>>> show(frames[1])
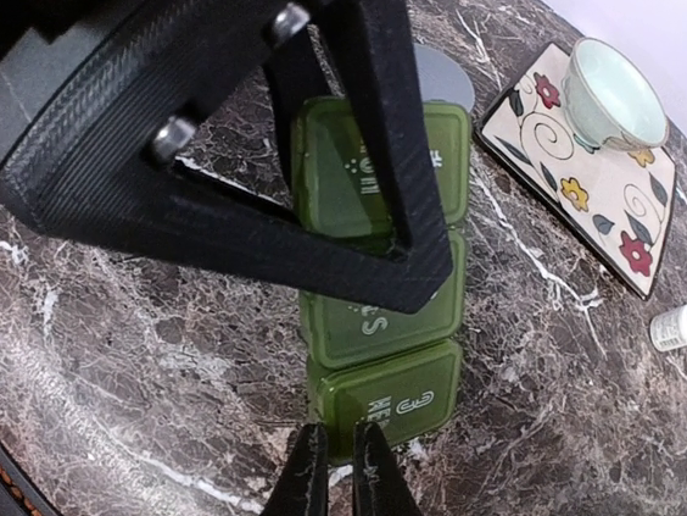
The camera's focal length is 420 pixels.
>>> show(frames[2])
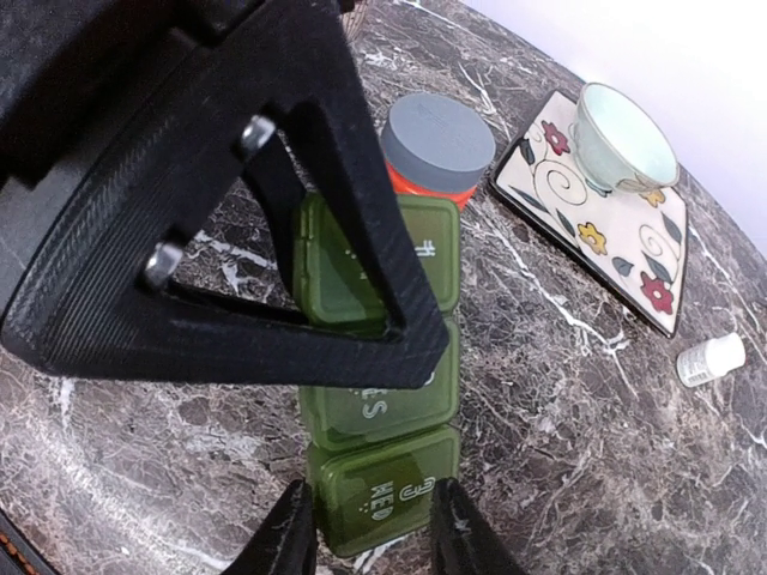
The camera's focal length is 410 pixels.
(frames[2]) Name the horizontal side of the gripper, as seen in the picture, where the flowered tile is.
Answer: Right
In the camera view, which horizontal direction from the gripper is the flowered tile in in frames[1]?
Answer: Right
